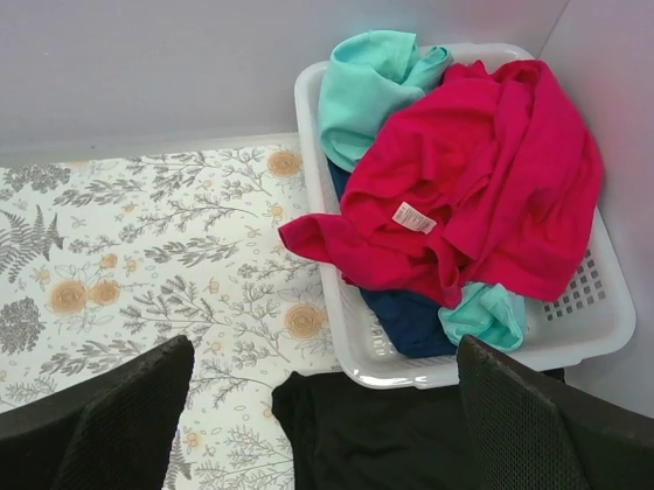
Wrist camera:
Input: Image-space vertical direction of the crimson-red t-shirt @ x=480, y=194 relative to the teal shirt @ x=368, y=82: up or down?
Output: down
Input: Given the location of the white basket @ x=590, y=327, what camera-frame translation (left/right, up/down, forward/back) would bring the crimson-red t-shirt @ x=480, y=194 to it? Use centimetres. Positive means right and down and forward.
Output: +10.4, +12.2, +0.5
Input: To end up at the white basket @ x=590, y=327, should the teal shirt @ x=368, y=82 be nudged left or right?
Output: right
